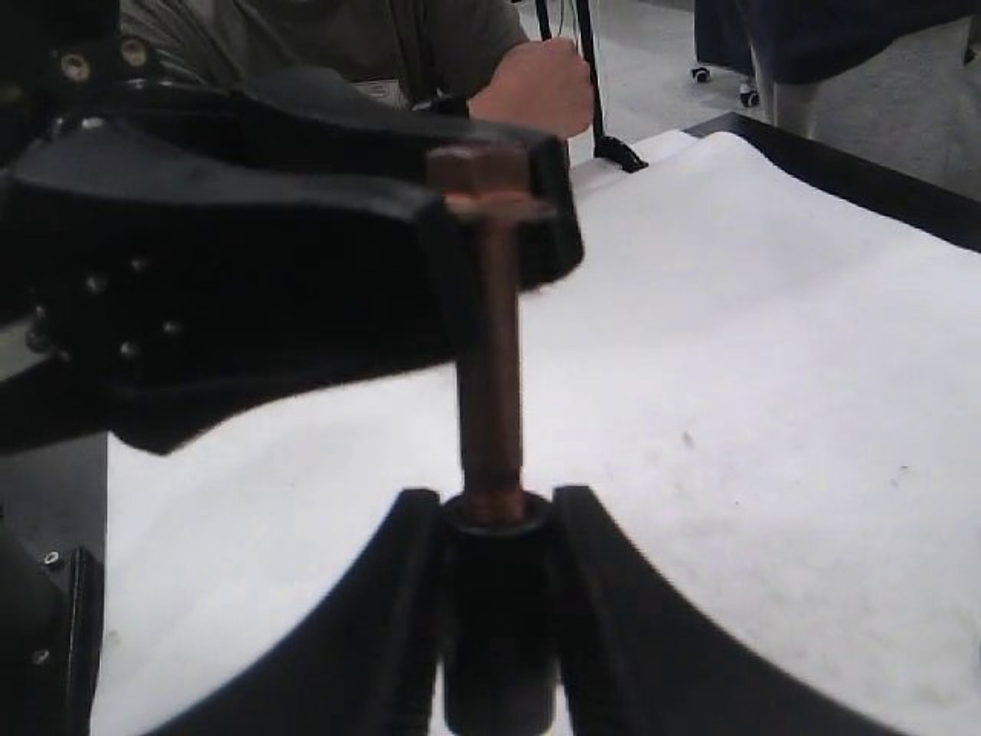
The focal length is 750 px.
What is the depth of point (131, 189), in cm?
11.1
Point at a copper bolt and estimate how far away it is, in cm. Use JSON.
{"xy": [482, 180], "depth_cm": 10.6}
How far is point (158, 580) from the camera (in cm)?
42.3
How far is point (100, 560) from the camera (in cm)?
44.6
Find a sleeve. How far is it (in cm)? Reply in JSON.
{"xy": [471, 34], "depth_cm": 71.3}
